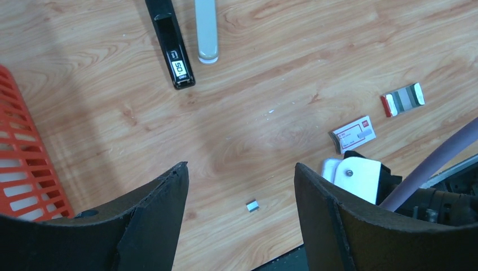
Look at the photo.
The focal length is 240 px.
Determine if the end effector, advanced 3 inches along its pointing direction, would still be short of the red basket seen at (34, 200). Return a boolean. false
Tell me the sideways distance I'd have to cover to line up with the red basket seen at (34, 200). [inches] left by 8.9 inches
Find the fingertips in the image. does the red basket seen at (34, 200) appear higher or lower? lower
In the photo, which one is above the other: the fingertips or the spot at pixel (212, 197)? the fingertips
